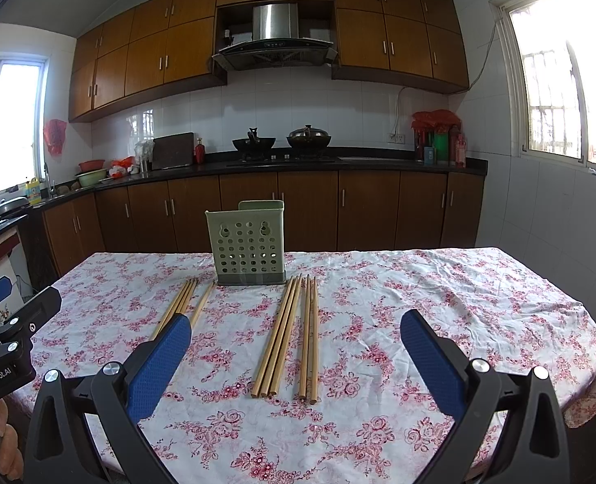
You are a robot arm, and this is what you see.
What is the Euclidean distance between the point at (249, 53) and the point at (465, 114) in centimetres? Round it. Answer: 171 cm
Do you have the table in sight? Answer: yep
